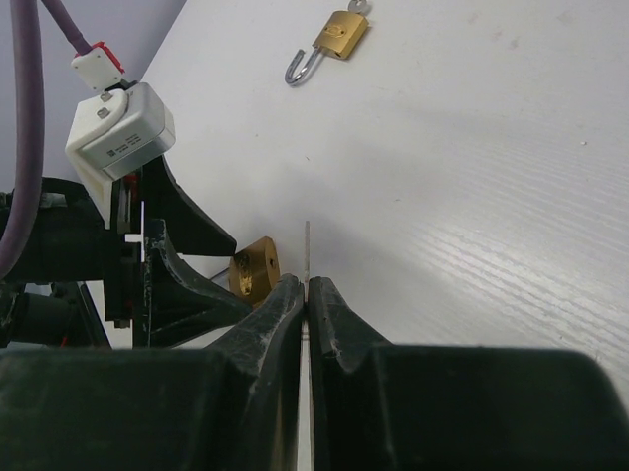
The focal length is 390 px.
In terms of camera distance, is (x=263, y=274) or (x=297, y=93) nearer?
(x=263, y=274)

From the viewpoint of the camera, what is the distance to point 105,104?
0.220m

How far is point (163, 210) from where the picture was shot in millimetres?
295

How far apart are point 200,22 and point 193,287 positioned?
0.519 metres

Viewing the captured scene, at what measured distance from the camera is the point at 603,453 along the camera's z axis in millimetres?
28

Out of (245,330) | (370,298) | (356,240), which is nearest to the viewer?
(245,330)

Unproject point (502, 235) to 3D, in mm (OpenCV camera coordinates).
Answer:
(112, 0, 230)

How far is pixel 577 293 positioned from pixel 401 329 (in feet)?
0.325

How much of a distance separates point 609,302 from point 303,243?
0.673ft

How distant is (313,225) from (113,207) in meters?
0.152

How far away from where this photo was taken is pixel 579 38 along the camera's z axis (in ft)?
0.791

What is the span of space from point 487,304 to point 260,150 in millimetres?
267

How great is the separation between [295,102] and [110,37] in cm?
49.1

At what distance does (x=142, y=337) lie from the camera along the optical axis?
0.783 ft

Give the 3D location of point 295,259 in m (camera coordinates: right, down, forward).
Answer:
(-0.015, 0.021, 0.321)

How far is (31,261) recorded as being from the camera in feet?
0.719

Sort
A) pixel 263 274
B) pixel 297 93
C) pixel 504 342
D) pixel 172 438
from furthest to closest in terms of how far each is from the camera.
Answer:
pixel 297 93 > pixel 263 274 > pixel 504 342 > pixel 172 438

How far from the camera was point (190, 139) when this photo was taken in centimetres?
49.6

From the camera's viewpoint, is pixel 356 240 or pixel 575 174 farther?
pixel 356 240

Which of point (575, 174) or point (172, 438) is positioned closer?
point (172, 438)

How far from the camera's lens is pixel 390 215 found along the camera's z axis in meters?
0.280

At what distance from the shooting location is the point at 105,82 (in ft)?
0.758

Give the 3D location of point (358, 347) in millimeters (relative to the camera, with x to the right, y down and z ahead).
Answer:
(9, 22, 77)
